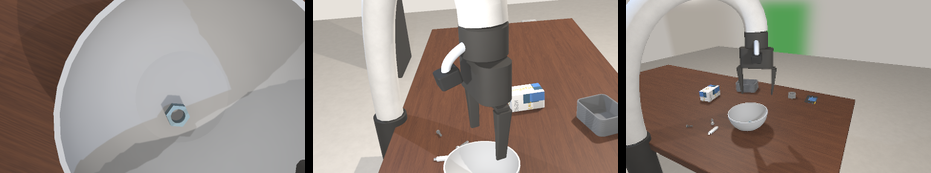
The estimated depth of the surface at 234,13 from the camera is 24.9cm.
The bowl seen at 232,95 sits 27.7cm from the camera.
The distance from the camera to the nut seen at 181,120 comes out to 27.3cm.
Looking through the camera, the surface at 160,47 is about 26.5cm away.
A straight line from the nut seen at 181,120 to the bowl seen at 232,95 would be 3.6cm long.
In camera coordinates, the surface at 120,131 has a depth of 26.8cm.
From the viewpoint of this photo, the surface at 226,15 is 25.2cm away.
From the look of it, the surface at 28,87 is 26.5cm from the camera.
